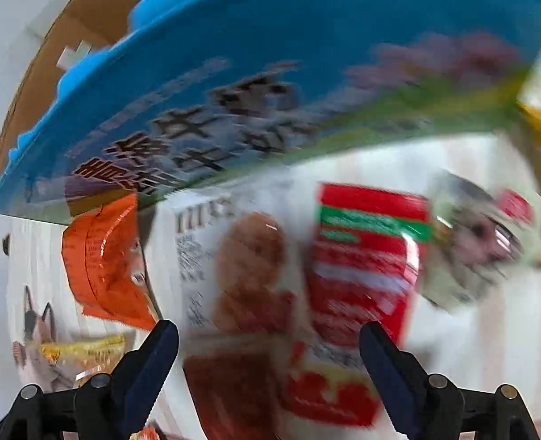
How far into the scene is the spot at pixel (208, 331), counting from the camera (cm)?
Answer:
14.2 centimeters or so.
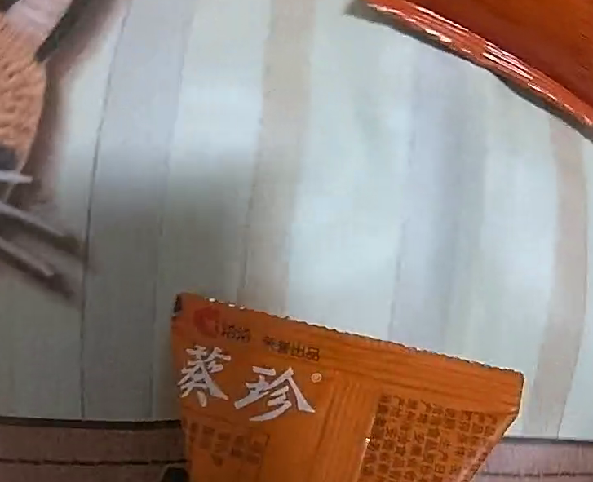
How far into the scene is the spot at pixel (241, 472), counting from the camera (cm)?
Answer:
8.3 centimeters or so.
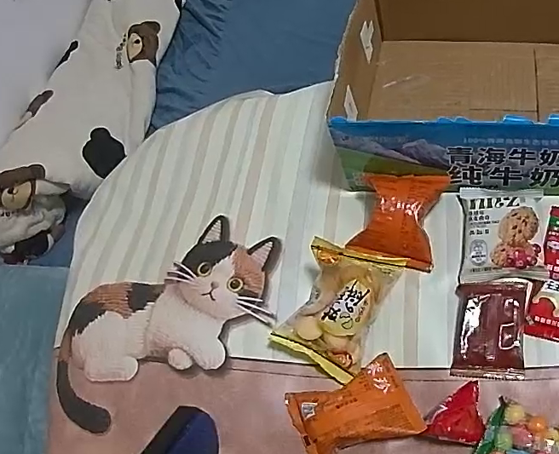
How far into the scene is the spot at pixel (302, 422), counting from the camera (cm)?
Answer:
44.4 centimeters or so.
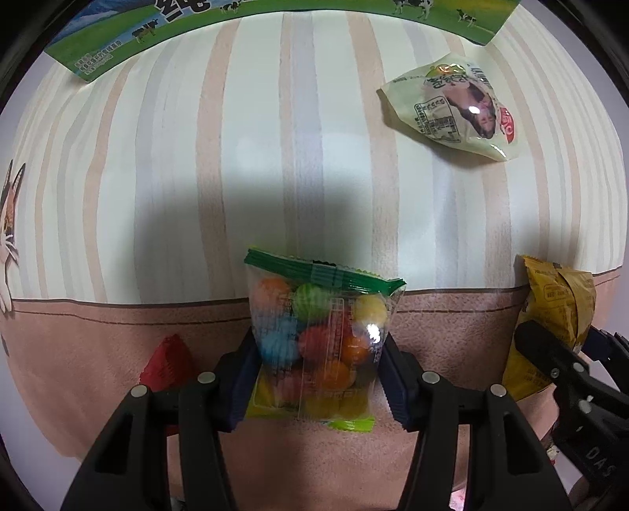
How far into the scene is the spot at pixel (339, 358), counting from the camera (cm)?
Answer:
9.2 centimeters or so.
